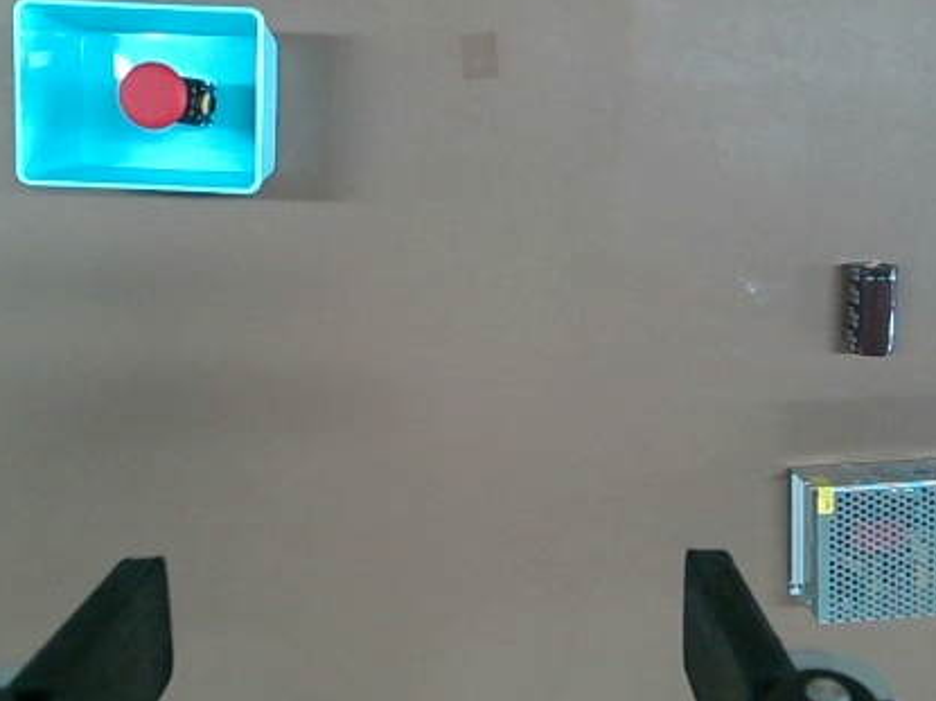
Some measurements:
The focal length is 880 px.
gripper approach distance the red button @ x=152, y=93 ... 13.6 in
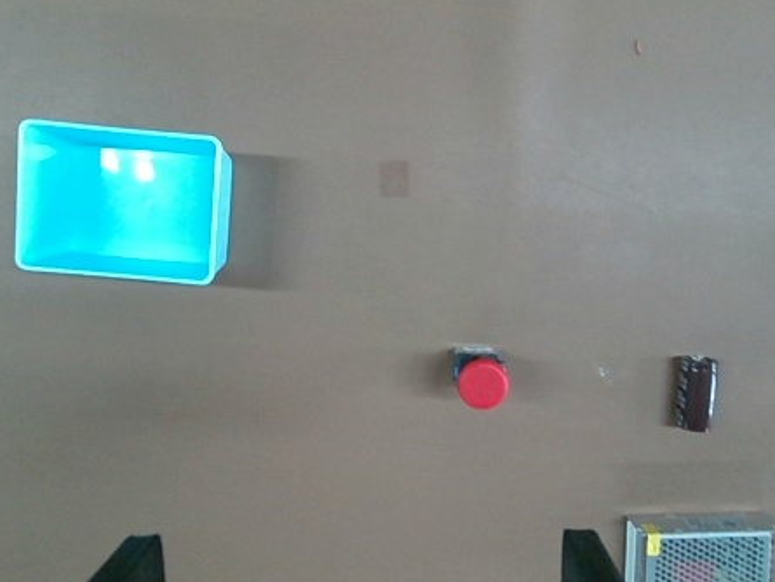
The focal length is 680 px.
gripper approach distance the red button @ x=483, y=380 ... 13.4 in
